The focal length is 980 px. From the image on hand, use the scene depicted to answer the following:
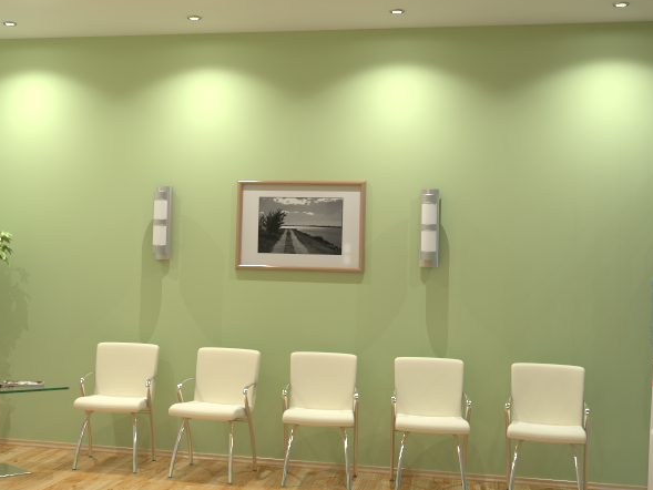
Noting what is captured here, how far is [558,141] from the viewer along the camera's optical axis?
24.1ft

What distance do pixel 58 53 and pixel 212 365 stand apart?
287cm

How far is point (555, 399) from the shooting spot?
23.1 ft

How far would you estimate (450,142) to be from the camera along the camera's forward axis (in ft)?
24.4

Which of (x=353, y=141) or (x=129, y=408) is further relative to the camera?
(x=353, y=141)

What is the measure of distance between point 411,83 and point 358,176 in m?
0.81

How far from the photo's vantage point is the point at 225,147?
7.68 metres

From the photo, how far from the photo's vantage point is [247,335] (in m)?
7.60

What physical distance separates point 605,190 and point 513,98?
0.93 metres

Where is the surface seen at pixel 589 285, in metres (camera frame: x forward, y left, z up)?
(7.28, -1.87, -0.29)

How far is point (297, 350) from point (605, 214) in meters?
2.46

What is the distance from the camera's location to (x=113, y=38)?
7840 millimetres

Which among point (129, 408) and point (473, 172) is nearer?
point (129, 408)

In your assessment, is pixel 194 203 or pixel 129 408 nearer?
pixel 129 408

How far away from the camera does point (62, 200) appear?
7851 millimetres

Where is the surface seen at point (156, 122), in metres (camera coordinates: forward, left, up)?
(7.76, 1.36, 0.98)

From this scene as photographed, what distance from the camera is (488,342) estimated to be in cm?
736

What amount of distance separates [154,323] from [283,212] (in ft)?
4.43

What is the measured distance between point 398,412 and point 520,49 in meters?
2.81

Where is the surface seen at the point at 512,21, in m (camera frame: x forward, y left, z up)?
(7.31, -1.36, 1.64)

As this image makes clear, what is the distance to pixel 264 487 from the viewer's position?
6.75 m
